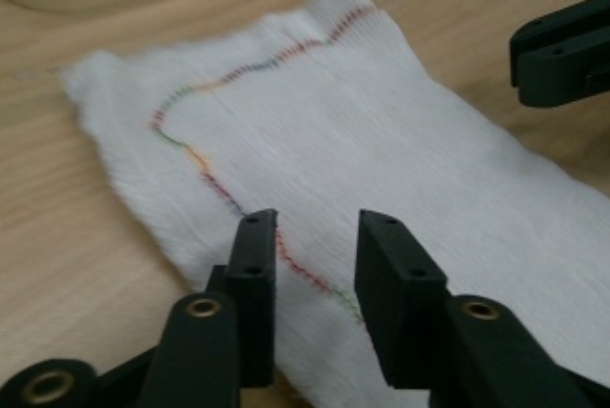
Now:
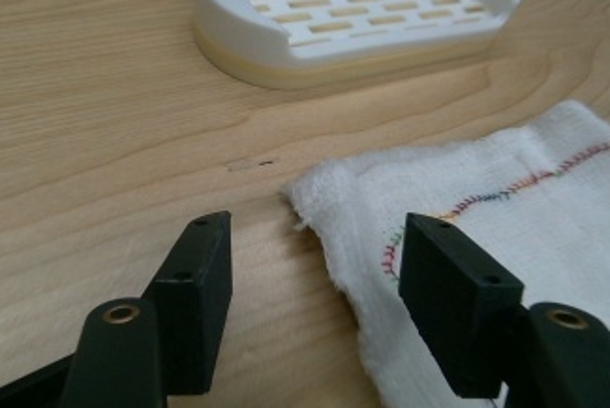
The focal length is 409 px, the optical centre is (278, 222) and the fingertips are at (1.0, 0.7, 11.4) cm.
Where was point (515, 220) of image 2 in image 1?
[280, 81]
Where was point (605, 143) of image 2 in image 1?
[356, 7]
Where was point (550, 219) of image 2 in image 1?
[313, 75]
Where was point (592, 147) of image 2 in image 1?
[348, 13]
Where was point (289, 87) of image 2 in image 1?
[78, 8]
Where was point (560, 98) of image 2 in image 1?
out of view
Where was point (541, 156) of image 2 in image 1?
[310, 30]
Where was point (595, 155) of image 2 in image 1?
[353, 19]
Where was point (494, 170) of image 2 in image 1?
[266, 45]
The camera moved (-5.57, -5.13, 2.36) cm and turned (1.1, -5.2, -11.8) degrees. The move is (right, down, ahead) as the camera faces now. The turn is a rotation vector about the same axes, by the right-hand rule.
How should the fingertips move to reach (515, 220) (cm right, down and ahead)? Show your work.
Same point in image 1: (280, 81)
Lens distortion: small
Corrected for the turn = (280, 81) rotated by (-1.1, 5.2, 11.8) degrees = (345, 96)
Parallax in x = 345 - 515 = -170 px
Pixels from centre = 345 - 278 = 67 px
Depth = (focal length · move right - pixels from centre · move ahead) / parallax = (409 · (-5.57) - 67 · 2.36) / (-170) = (-2278.13 - 158.12) / (-170) = -2436.25 / (-170) = 14.3 cm
Right of the camera = (x - centre x) · depth / focal length = (515 - 278) · 14.3 / 409 = 8.3 cm
Down from the camera = (y - centre y) · depth / focal length = (220 - 222) · 14.3 / 409 = -0.1 cm
Offset = (right, down, depth) - fingertips = (8.3, -0.1, 14.3) - (1.0, 0.7, 11.4) = (7.3, -0.8, 2.9) cm
Is that point where the fingertips would close? no
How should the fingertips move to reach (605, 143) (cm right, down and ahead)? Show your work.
Same point in image 1: (356, 7)
Lens distortion: small
Corrected for the turn = (356, 7) rotated by (-1.1, 5.2, 11.8) degrees = (437, 36)
Parallax in x = 437 - 605 = -168 px
Pixels from centre = 437 - 278 = 159 px
Depth = (focal length · move right - pixels from centre · move ahead) / parallax = (409 · (-5.57) - 159 · 2.36) / (-168) = (-2278.13 - 375.24) / (-168) = -2653.37 / (-168) = 15.8 cm
Right of the camera ≈ 12.8 cm
Down from the camera ≈ -3.1 cm
Offset = (right, down, depth) - fingertips = (12.8, -3.1, 15.8) - (1.0, 0.7, 11.4) = (11.8, -3.8, 4.4) cm
Is that point where the fingertips would close? no
